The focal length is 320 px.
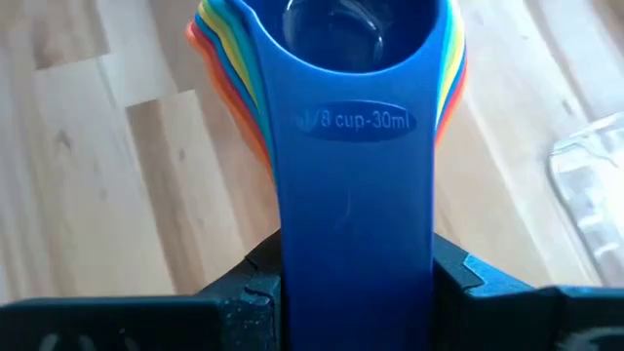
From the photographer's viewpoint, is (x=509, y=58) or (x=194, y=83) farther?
(x=509, y=58)

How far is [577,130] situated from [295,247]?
262 mm

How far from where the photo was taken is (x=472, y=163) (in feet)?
0.713

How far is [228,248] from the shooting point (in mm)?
186

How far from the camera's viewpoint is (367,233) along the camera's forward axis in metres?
0.069

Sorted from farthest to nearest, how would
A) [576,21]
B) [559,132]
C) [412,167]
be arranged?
[576,21], [559,132], [412,167]

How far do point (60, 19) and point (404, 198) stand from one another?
0.839 ft

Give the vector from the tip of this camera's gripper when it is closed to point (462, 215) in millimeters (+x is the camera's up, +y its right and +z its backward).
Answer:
(-8, 84, -99)

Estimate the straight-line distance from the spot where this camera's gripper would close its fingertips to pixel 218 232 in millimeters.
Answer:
106

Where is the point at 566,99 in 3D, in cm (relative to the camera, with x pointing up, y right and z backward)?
(5.8, 18.8, -23.8)

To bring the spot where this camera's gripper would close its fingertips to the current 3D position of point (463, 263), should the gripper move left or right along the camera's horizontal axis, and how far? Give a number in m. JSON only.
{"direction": "right", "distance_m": 0.022}

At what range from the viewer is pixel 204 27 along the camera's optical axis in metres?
0.088

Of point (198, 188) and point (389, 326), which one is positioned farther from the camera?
point (198, 188)

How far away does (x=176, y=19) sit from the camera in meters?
0.215

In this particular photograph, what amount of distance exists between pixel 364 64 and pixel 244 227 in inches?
5.14

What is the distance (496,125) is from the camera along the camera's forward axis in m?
0.226

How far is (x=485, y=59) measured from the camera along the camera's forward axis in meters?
0.238

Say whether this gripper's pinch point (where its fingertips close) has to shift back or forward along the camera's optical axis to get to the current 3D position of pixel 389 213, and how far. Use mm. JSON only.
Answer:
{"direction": "back", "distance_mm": 40}

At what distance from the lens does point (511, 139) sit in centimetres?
22.5

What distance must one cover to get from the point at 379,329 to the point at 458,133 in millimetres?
184

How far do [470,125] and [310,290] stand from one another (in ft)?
0.652

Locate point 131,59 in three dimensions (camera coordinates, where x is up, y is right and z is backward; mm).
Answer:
(76, -123, -205)

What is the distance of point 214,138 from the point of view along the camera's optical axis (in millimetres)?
200

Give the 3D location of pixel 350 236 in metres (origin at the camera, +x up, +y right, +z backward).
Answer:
(-0.013, 0.007, -0.069)

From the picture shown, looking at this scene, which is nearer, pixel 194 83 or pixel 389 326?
pixel 389 326

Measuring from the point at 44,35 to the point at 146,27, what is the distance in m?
0.062

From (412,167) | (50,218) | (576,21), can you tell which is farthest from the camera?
(576,21)
